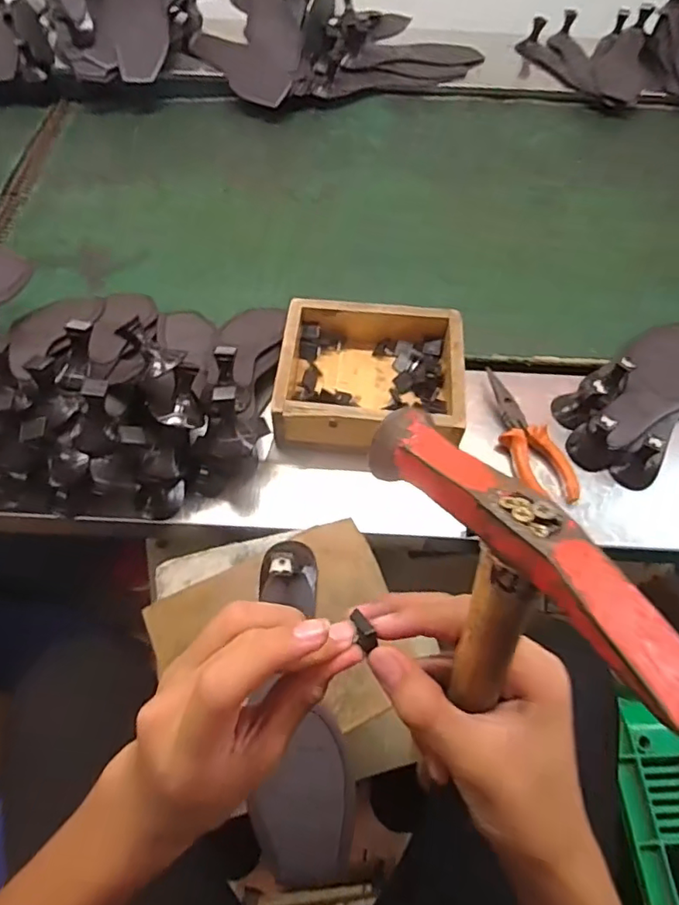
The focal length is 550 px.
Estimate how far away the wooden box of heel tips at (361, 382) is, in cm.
56.5
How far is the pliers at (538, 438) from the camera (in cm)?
55.4
